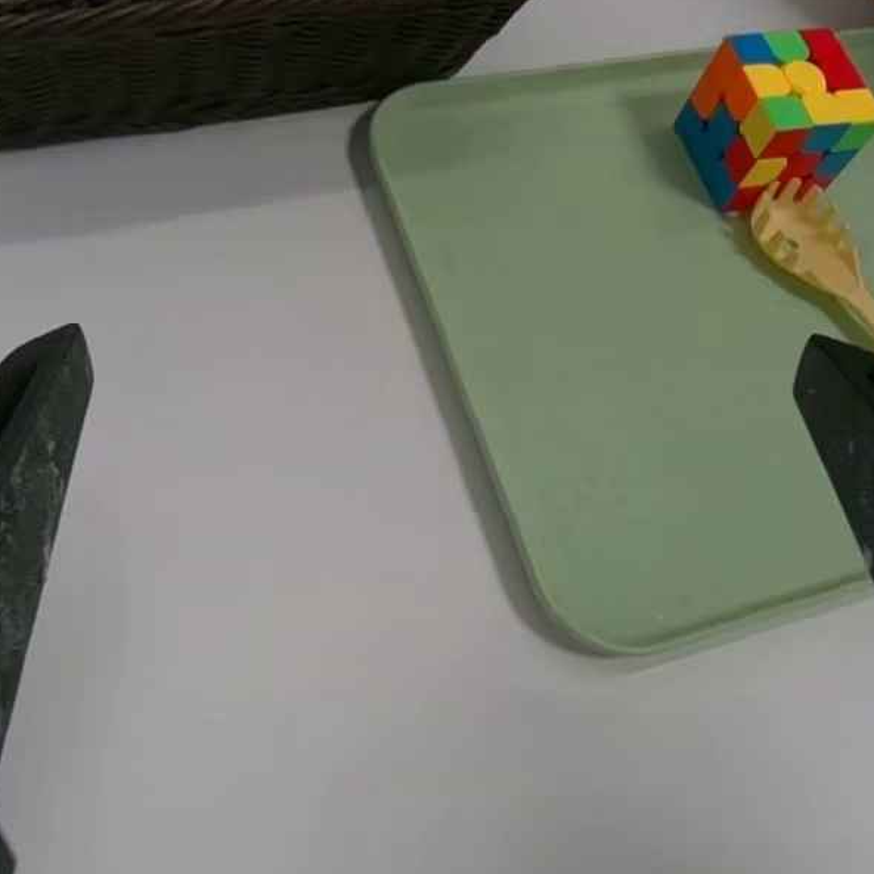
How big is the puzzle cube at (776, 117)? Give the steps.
Real size ≈ 7.0 cm
Opposite edges: (737, 36), (808, 181)
Apparent size = √((808 - 737)² + (181 - 36)²) = 161 px
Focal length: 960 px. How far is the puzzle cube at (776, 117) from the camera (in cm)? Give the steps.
Distance = focal length × real size / apparent size = 960 × 7.0 / 161 = 41.7 cm
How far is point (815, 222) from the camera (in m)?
0.427
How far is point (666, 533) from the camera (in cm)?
35.6
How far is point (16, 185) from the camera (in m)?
0.396
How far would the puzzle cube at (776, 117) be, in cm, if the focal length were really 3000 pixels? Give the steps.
Distance = focal length × real size / apparent size = 3000 × 7.0 / 161 = 130.4 cm
